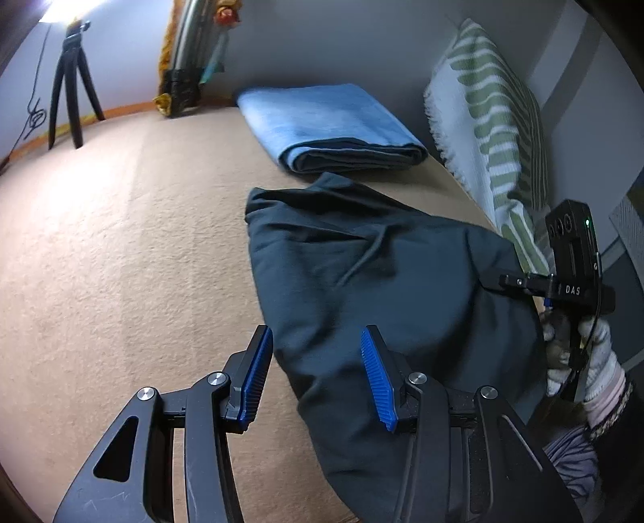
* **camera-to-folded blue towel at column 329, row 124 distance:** 32.1 cm
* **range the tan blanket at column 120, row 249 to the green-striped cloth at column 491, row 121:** 67.8 cm
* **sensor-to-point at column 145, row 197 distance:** 18.2 cm
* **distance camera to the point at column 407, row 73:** 45.0 cm
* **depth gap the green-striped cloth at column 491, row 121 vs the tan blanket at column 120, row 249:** 24.0 cm
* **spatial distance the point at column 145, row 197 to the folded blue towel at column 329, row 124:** 26.7 cm
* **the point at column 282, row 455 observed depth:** 11.2 cm
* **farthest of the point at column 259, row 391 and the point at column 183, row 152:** the point at column 183, row 152
